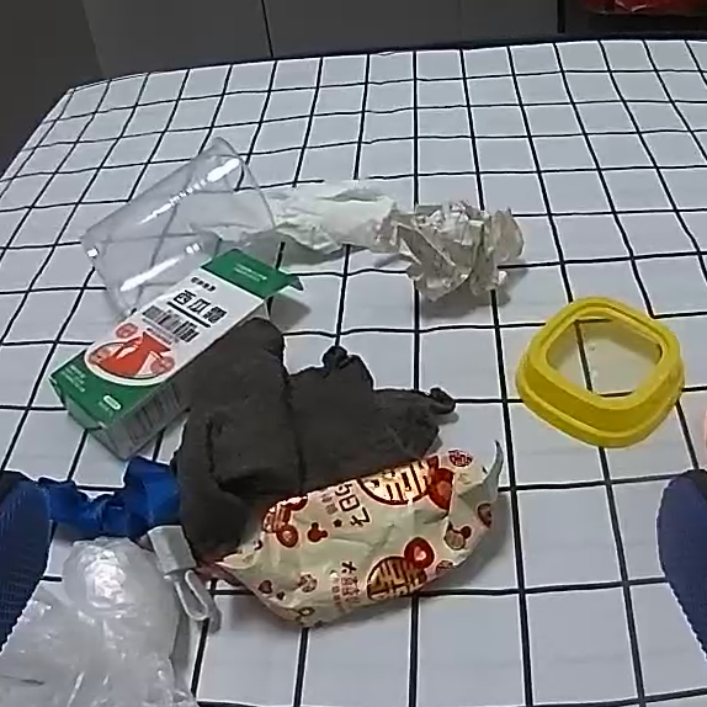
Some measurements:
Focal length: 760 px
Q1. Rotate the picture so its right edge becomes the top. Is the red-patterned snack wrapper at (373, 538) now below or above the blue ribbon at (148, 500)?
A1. above

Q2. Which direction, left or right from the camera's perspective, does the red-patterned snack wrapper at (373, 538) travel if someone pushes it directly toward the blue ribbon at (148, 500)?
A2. left

